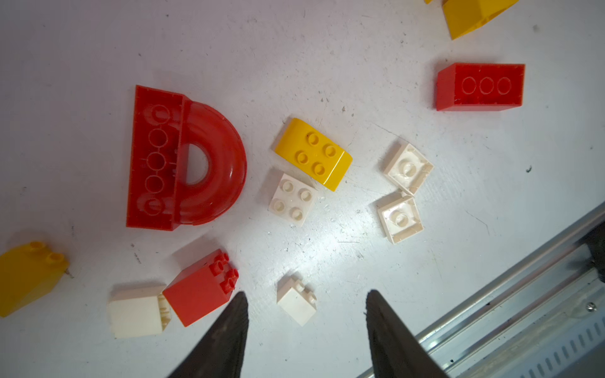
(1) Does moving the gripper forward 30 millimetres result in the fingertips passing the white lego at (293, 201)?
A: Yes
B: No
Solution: B
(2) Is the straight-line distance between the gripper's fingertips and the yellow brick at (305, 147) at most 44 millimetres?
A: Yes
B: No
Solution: B
